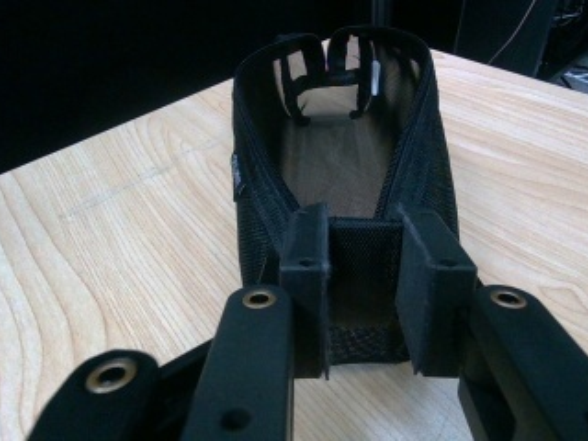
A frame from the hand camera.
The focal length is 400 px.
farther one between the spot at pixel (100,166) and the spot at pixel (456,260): spot at pixel (100,166)
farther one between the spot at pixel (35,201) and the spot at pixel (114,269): spot at pixel (35,201)
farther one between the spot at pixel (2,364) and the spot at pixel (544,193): spot at pixel (544,193)
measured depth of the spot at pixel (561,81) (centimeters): 140
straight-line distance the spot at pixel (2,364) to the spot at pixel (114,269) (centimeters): 6
